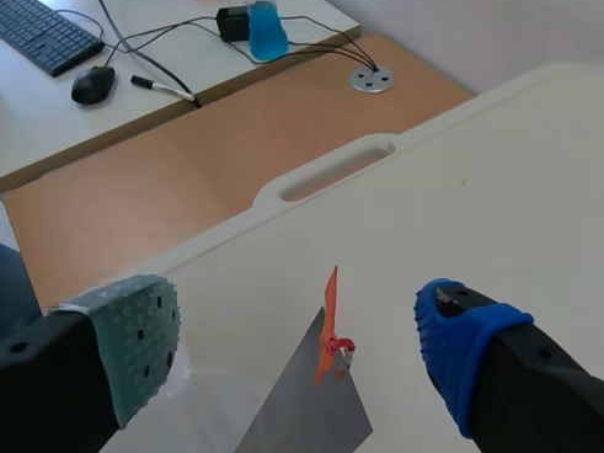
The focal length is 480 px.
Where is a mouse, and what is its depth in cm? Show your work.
Pixel: (92, 84)
Endpoints: (73, 85), (112, 85)
Span in the image = 112 - 73 = 39 px
Real span ~ 6.2 cm
Distance from the camera = focal length * real span / span in the image = 480 * 6.2 / 39 = 76.3 cm
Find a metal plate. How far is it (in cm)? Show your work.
Pixel: (365, 80)
Endpoints: (351, 80), (394, 80)
Span in the image = 394 - 351 = 43 px
Real span ~ 7.2 cm
Distance from the camera = focal length * real span / span in the image = 480 * 7.2 / 43 = 80.4 cm
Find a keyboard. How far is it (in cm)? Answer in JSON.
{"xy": [41, 33], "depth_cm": 91.8}
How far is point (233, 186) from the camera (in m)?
0.686
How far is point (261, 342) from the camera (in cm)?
29.5
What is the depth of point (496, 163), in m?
0.366
